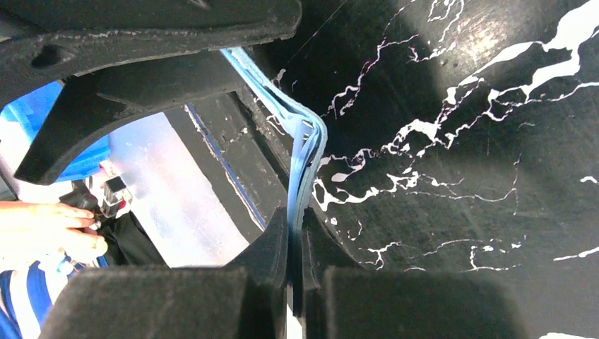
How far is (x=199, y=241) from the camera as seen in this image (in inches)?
19.04

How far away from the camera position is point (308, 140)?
0.358ft

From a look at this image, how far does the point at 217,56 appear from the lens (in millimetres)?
169

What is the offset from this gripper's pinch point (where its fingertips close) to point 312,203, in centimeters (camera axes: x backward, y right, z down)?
(-9.8, 1.2, 0.6)

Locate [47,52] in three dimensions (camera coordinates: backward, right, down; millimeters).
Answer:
(-71, -60, -28)

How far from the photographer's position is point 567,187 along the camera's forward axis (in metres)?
0.127

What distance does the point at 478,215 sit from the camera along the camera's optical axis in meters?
0.158

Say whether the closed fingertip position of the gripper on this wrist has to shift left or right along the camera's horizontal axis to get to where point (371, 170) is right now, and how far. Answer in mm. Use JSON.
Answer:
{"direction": "right", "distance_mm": 46}

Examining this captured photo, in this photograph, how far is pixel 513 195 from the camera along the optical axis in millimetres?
142

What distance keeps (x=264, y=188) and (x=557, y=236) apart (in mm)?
214

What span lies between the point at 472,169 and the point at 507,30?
0.206 ft

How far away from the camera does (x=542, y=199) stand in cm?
13.5

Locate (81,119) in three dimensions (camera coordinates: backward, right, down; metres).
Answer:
(-0.145, -0.105, -0.026)

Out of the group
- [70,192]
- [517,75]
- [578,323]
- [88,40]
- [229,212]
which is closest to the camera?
[88,40]

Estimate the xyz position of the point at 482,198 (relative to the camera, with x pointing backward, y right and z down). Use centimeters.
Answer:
(-15.3, 9.2, 1.3)

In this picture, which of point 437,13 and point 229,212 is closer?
point 437,13

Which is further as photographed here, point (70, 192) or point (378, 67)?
point (70, 192)

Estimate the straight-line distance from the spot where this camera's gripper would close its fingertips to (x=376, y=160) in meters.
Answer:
0.066

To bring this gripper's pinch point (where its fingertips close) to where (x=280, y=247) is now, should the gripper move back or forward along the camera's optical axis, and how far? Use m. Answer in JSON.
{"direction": "back", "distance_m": 0.056}

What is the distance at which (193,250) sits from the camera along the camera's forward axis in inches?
20.85

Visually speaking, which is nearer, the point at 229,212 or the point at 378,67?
the point at 378,67

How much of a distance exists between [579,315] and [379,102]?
14.3 cm

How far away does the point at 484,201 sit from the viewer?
153mm

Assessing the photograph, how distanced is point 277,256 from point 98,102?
12.5 cm

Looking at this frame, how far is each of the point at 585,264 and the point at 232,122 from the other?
0.826 feet

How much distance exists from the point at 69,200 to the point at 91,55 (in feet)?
3.167

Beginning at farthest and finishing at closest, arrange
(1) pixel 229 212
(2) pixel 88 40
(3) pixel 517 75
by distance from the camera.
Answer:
(1) pixel 229 212
(3) pixel 517 75
(2) pixel 88 40
